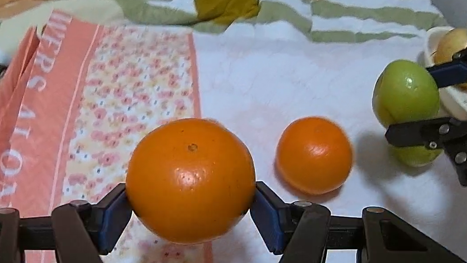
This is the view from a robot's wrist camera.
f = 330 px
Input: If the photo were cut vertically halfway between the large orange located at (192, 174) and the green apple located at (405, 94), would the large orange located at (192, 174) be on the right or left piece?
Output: left
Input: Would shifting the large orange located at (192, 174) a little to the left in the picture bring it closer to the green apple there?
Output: no
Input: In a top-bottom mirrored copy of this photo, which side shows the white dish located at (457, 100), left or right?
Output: right
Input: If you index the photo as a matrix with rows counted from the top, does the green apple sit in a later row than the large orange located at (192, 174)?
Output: no
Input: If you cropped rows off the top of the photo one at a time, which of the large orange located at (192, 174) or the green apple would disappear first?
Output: the green apple
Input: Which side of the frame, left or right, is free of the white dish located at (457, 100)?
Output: left
